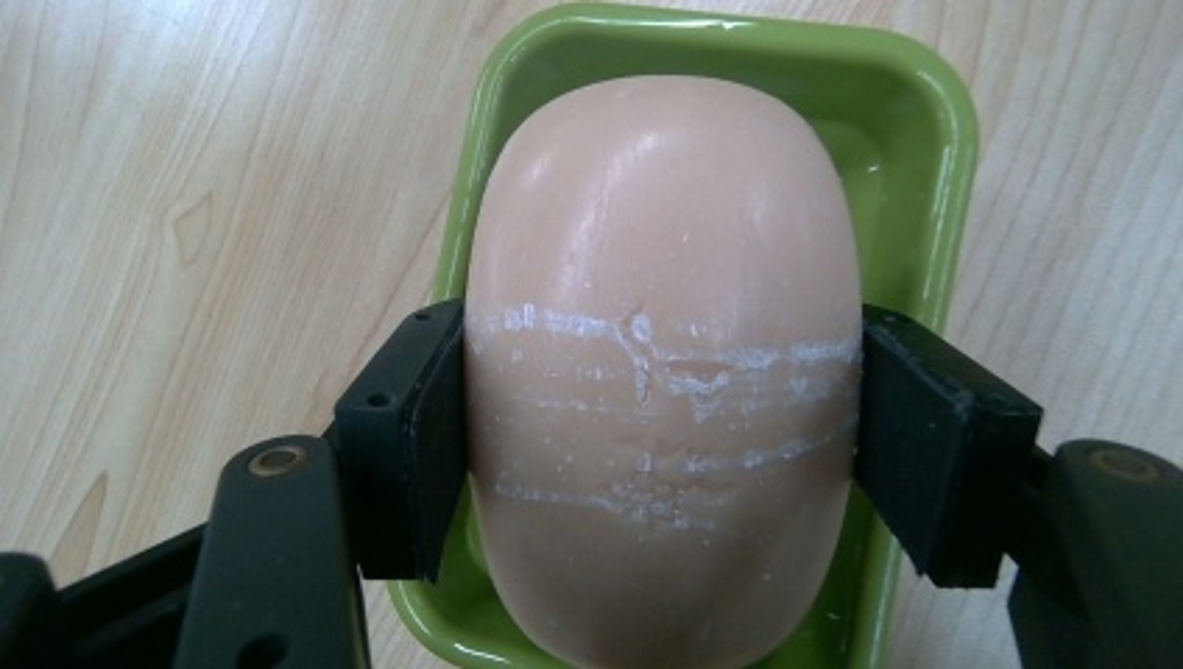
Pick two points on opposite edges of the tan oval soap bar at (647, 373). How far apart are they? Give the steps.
Physical size ≈ 5.0 cm
Opposite edges: (467, 373), (857, 373)
Apparent size = 857 - 467 = 390 px
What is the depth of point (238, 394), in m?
0.166
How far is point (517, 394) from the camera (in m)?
0.073
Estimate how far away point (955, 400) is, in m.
0.067
